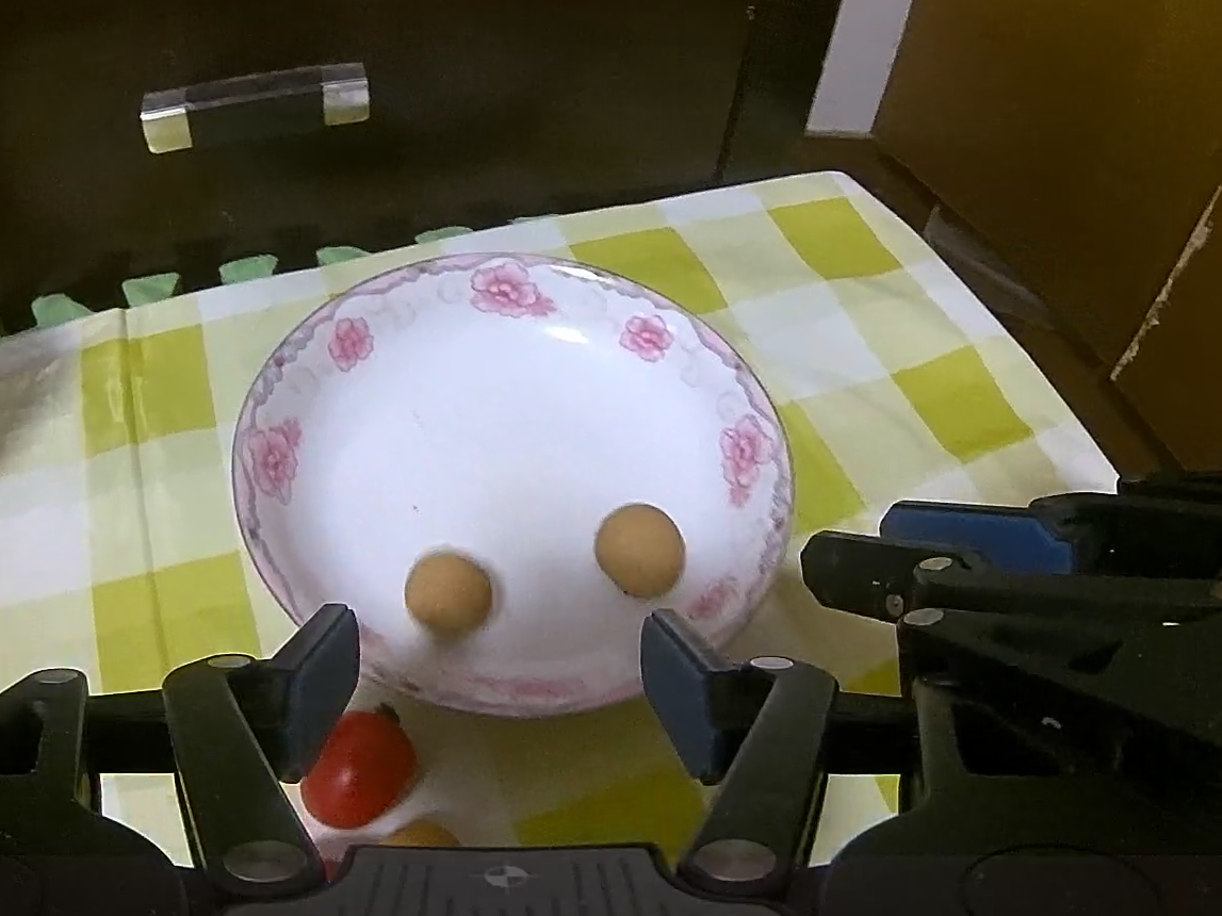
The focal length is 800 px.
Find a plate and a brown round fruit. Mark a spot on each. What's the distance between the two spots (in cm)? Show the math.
Plate: at (481, 407), depth ≈ 29.5 cm
Brown round fruit: at (640, 546), depth ≈ 23.7 cm
Offset across the image ≈ 6.7 cm
Depth offset = 29.5 - 23.7 = 5.8 cm
Distance = √(offset across the image² + depth offset²) = √(6.7² + 5.8²) = 8.9 cm
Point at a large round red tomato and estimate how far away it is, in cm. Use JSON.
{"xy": [368, 763], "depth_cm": 19.7}
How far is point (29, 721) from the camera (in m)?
0.08
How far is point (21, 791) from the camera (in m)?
0.06
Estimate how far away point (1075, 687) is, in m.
0.08
